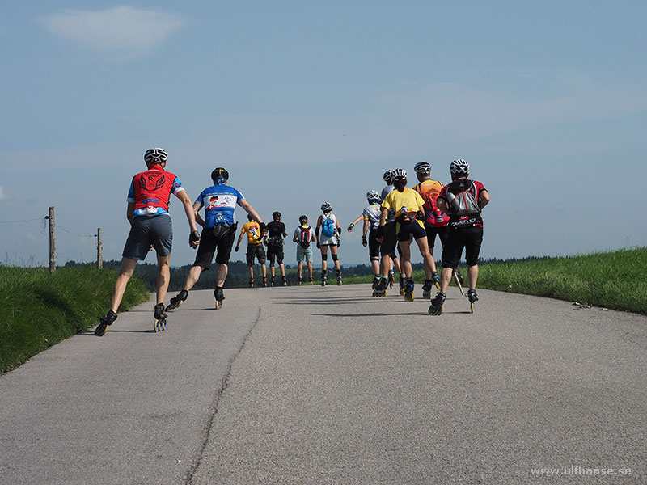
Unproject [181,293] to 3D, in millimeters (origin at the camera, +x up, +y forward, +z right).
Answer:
(-823, 12352, -2274)

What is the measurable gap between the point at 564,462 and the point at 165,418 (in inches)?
98.7

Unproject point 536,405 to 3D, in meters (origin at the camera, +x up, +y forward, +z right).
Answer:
(-1.09, 5.18, 1.43)

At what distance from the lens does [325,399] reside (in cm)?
546

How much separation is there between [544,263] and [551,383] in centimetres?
1600

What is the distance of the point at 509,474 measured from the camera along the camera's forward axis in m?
3.76

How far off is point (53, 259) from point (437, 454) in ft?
55.6

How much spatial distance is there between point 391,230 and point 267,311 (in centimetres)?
321

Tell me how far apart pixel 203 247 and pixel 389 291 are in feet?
18.9

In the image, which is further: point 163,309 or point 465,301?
point 465,301

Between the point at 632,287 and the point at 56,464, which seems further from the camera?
the point at 632,287

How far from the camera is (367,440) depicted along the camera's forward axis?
441cm

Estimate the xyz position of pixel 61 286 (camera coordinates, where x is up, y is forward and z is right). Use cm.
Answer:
(-65, 1129, -384)

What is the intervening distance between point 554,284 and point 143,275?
9.50m

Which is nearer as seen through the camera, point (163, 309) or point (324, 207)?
point (163, 309)

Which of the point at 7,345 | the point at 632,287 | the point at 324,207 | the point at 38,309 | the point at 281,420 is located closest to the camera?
the point at 281,420

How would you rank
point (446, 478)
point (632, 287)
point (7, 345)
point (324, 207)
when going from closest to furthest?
point (446, 478) < point (7, 345) < point (632, 287) < point (324, 207)

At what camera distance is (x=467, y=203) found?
36.2 ft

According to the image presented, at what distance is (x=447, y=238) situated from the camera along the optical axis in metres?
11.4

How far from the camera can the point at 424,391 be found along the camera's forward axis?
18.6 ft

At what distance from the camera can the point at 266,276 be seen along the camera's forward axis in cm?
2578

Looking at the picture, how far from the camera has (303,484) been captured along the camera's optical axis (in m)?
3.68

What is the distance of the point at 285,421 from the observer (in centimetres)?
487
